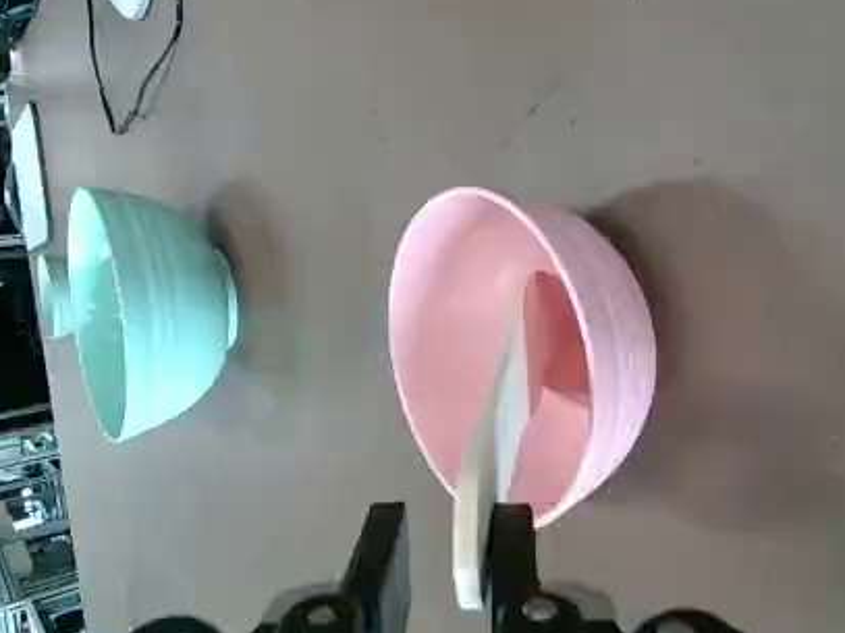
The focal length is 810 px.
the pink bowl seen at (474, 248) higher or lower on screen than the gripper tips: higher
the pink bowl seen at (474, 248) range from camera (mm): 315
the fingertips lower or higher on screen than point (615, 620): higher
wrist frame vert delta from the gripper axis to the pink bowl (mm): 39 up
